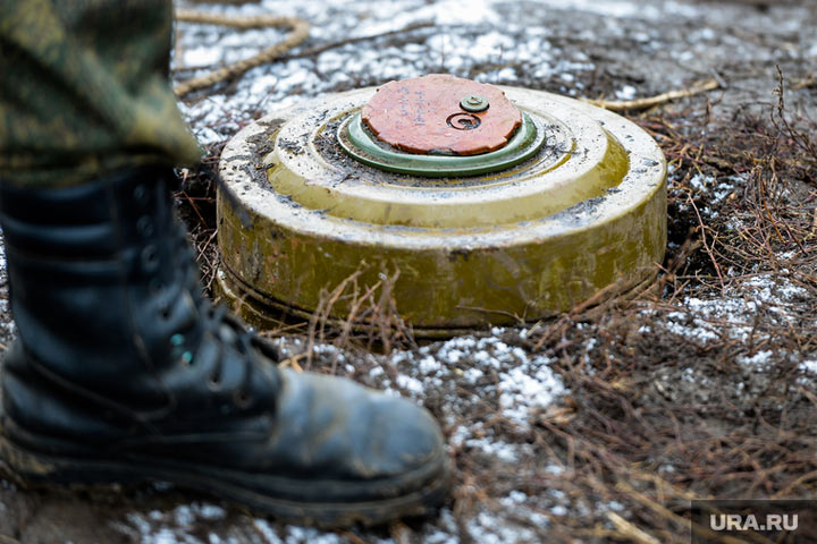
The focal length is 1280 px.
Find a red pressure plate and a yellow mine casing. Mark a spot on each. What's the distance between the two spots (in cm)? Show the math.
Red pressure plate: pixel (441, 116), depth ~ 94.7 cm
Yellow mine casing: pixel (439, 220), depth ~ 88.0 cm
Gap across the image ~ 8.0 cm
Depth gap = 94.7 - 88.0 = 6.7 cm
Total distance = sqrt(gap across the image**2 + depth gap**2) = sqrt(8.0**2 + 6.7**2) = 10.4 cm
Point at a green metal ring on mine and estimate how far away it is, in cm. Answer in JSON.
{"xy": [439, 162], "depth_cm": 91.2}
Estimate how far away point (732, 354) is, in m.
0.862
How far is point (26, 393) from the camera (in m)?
0.729
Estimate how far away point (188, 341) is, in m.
0.713
